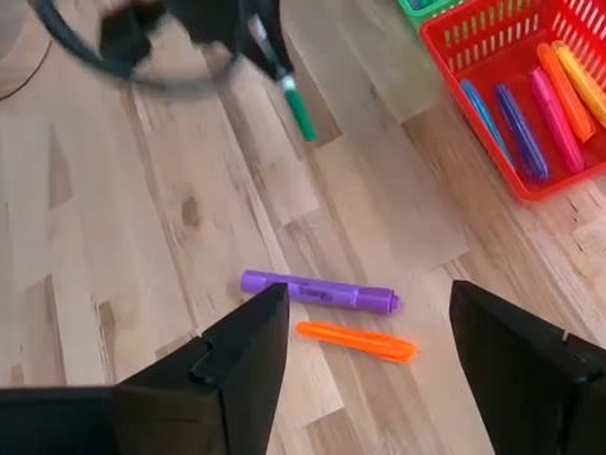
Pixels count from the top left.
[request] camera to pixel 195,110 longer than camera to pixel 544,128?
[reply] Yes.
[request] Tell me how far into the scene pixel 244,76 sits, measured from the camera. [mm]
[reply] Approximately 406 mm.
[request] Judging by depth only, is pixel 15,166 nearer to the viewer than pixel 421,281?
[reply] No.
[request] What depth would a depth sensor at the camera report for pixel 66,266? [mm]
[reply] Approximately 410 mm.
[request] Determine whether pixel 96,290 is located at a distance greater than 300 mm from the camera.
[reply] Yes.
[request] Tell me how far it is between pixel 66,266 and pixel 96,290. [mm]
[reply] Approximately 49 mm.
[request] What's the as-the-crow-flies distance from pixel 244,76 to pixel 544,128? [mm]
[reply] Approximately 273 mm.
